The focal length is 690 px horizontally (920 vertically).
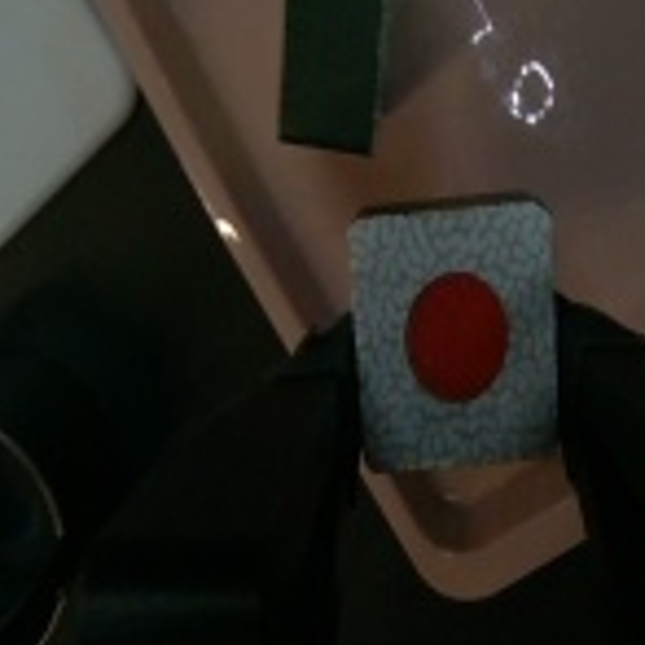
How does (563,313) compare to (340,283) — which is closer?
(563,313)

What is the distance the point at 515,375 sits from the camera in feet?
0.352

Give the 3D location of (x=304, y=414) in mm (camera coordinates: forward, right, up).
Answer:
(102, -2, -10)

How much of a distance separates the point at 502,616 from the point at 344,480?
113 millimetres

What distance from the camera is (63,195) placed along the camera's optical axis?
0.628 ft

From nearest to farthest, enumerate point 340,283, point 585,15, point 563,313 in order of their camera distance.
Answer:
1. point 563,313
2. point 585,15
3. point 340,283

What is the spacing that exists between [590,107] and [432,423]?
98mm

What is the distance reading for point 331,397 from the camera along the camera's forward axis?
0.106 metres

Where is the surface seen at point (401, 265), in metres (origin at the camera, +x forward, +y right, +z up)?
(0.108, 0.013, 0.007)

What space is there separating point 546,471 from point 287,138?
0.116m

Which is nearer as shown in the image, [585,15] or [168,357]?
[585,15]

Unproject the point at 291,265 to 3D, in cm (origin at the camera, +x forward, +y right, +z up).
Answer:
(18.7, -0.8, 1.2)

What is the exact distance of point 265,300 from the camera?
185 mm

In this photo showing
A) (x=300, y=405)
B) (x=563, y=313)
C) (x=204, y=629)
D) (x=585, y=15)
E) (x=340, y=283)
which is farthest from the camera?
(x=340, y=283)

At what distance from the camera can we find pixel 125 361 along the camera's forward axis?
20.2 cm

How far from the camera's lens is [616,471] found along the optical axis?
10.0 centimetres

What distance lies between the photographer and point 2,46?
0.597 ft

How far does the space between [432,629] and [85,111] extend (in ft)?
0.492

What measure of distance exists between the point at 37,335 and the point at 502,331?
0.472ft

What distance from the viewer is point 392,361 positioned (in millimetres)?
110

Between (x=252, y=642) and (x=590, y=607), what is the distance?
168mm

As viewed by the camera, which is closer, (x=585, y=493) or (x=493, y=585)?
(x=585, y=493)

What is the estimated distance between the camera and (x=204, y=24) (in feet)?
0.579
